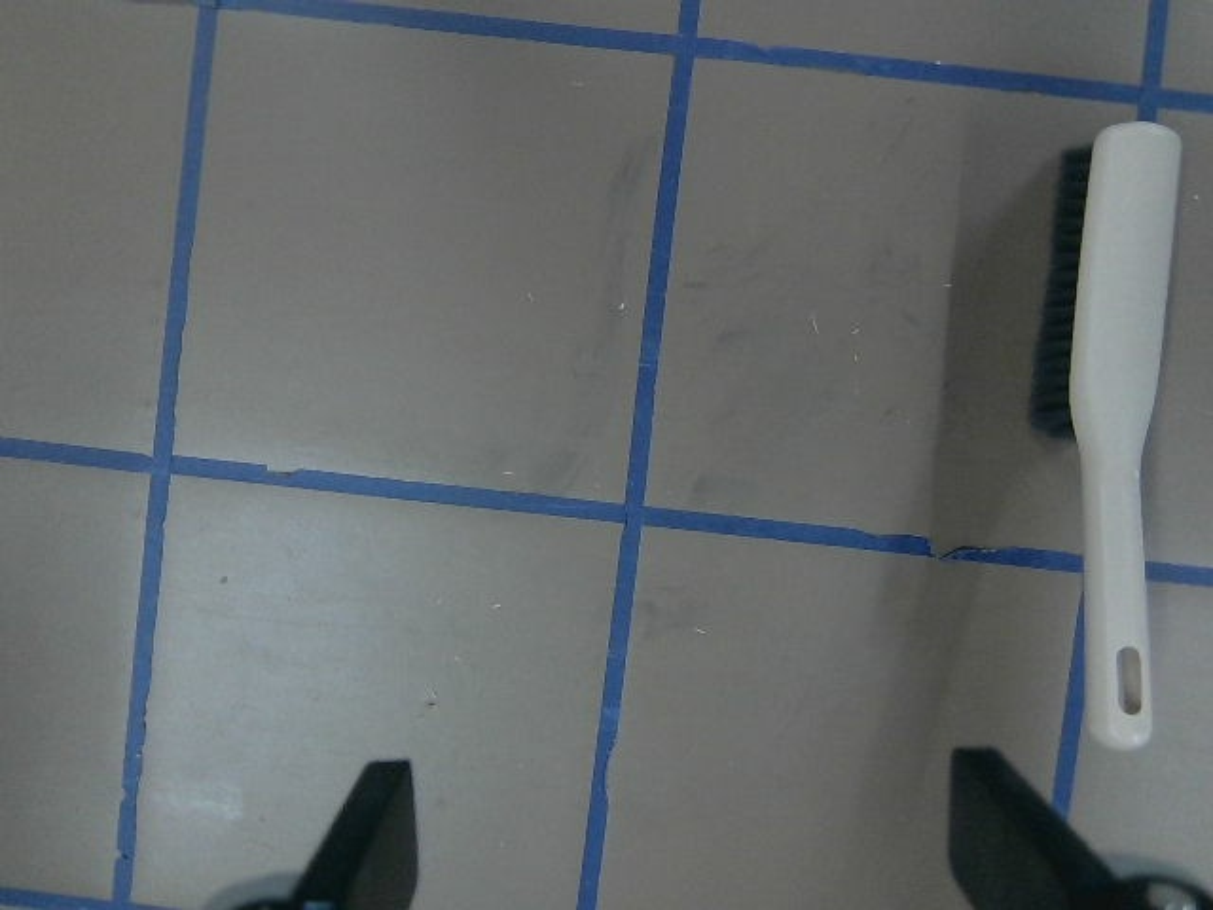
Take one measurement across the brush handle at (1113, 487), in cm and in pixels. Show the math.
Physical size ≈ 27.1 cm
Endpoints: (1101, 741), (1132, 124)
Size in the image = √((1132 - 1101)² + (741 - 124)²) = 618 px
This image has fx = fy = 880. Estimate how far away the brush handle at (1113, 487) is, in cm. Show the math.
Depth = focal length · physical size / size in the image = 880 · 27.1 / 618 = 38.6 cm
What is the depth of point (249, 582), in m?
0.455
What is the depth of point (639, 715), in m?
0.456
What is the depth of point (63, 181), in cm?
44.7
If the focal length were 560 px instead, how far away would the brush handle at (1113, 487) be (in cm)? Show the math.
Depth = focal length · physical size / size in the image = 560 · 27.1 / 618 = 24.6 cm
